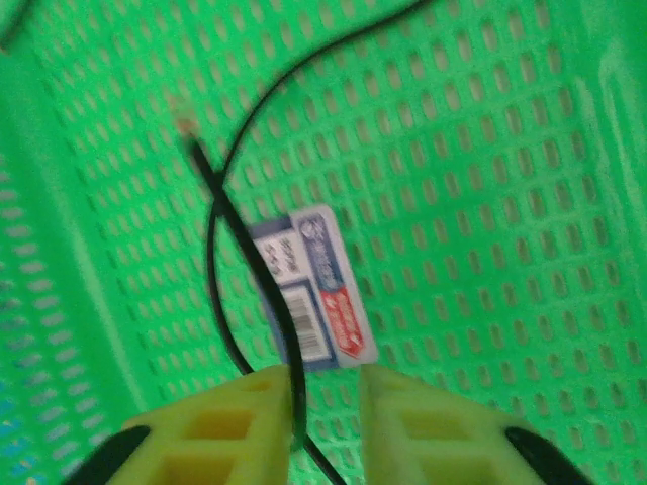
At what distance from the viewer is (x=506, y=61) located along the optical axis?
4.05 inches

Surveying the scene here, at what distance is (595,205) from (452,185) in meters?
0.04

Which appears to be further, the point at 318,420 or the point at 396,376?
the point at 318,420

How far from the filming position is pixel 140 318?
6.31 inches

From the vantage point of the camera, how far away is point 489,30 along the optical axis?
0.337 feet

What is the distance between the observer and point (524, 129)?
105 millimetres

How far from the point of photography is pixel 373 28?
4.40 inches

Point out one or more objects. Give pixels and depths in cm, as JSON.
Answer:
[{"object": "green basket", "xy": [485, 152], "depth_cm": 10.9}]

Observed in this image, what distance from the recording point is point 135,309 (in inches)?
6.30

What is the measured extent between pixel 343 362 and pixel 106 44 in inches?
5.46

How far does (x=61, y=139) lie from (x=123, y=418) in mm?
116

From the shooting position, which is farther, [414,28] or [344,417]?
[344,417]

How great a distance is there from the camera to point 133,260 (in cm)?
15.5

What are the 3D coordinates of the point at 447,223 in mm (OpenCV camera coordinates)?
(37, -5, 116)

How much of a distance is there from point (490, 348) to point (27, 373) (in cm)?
16.1

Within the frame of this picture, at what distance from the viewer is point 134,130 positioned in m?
0.14

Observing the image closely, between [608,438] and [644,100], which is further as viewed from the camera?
[608,438]

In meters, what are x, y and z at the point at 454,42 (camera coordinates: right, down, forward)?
(0.036, -0.054, 0.106)
